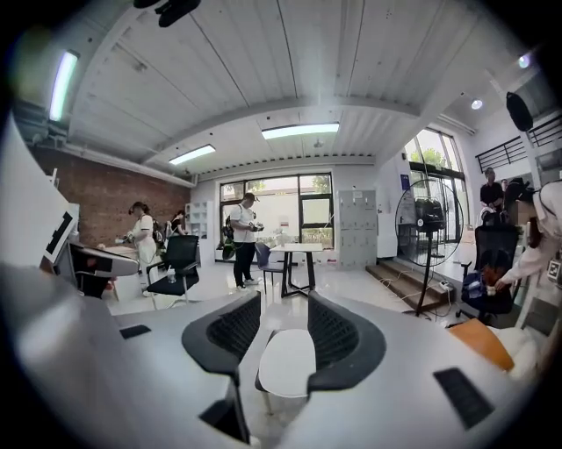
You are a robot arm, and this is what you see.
Is the point at (290, 285) nearer than 5.3 m to the camera or not?
yes
Quick one: the point at (321, 265) nearer the lens than the point at (172, 275)?
no
Find the depth of the point at (361, 288). Reply in plain English.
The point at (361, 288) sits 2.35 m from the camera.
What's the depth to the point at (338, 196)? Reply in plain English.
In this image, the depth of the point at (338, 196) is roughly 3.47 m.
I want to know how far the point at (303, 266) is from the camera. Reply in plain English.
From where the picture was taken, the point at (303, 266) is about 3.78 m away.
Distance between the point at (290, 285) and the point at (346, 231) please
Reply in plain English.
The Euclidean distance from the point at (290, 285) to the point at (346, 231) measures 2.08 m.
